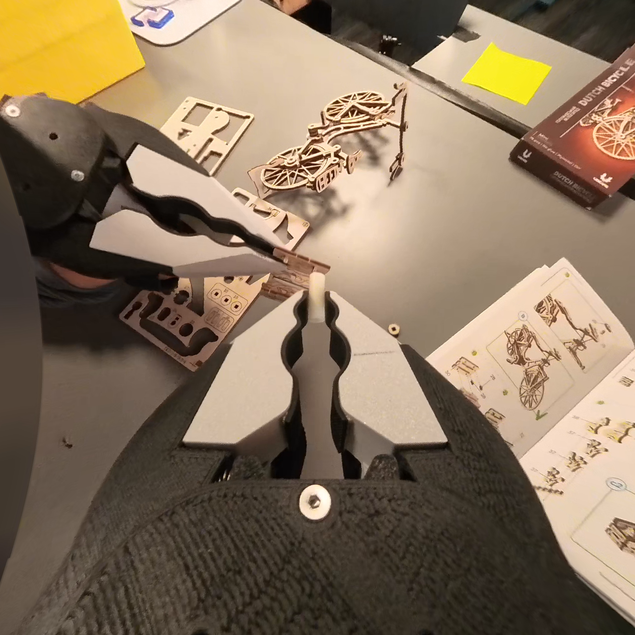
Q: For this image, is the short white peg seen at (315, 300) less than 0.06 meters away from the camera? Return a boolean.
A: false
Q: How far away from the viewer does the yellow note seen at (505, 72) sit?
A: 31.7 centimeters
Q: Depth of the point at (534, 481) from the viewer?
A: 16.7 centimeters
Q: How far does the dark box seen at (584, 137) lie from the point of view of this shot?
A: 25.1 centimeters
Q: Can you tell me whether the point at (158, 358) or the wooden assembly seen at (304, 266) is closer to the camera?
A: the wooden assembly seen at (304, 266)
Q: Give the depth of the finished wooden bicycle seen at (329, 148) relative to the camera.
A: 25.2 centimeters
